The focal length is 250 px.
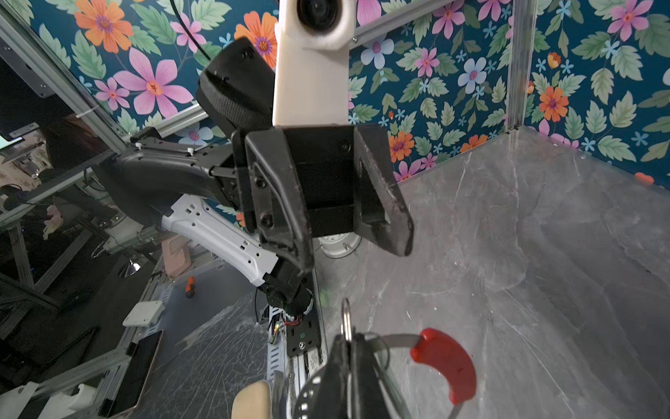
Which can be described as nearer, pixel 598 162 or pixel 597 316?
pixel 597 316

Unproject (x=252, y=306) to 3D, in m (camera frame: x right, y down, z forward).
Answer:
(-0.200, 0.223, 0.623)

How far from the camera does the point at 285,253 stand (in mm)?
151

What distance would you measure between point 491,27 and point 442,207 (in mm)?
455

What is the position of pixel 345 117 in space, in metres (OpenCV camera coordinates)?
(0.008, -0.057, 0.161)

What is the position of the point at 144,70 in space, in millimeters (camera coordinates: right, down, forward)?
(-406, -278, 545)

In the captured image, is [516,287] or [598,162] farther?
[598,162]

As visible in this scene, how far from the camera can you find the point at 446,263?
0.511m

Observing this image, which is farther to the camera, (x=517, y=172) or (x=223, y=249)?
(x=517, y=172)

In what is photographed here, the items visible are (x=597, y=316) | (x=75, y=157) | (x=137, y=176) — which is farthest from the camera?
(x=75, y=157)

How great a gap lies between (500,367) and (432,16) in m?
0.698

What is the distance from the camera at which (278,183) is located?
12.0 centimetres

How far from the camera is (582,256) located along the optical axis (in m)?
0.418

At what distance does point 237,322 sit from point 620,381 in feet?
2.230

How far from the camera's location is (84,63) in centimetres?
52.4

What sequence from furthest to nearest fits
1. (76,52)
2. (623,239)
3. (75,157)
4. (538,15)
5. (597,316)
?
(75,157)
(538,15)
(76,52)
(623,239)
(597,316)

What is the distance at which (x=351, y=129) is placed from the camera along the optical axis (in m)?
0.157

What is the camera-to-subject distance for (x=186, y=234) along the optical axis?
393mm

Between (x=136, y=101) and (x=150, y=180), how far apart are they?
367mm

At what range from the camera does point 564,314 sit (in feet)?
1.231

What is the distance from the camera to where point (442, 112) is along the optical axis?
0.718 metres

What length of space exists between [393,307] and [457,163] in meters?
0.448

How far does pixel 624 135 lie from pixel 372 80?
0.564m
